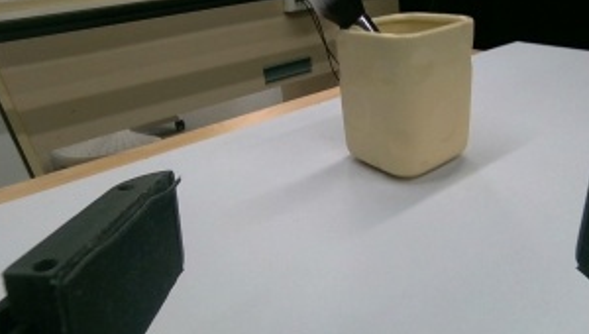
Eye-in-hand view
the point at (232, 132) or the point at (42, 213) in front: point at (42, 213)
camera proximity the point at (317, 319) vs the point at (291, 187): point at (317, 319)
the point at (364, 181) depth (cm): 33
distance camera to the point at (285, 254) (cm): 26
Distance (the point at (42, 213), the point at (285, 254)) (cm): 21
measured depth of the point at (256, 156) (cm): 40
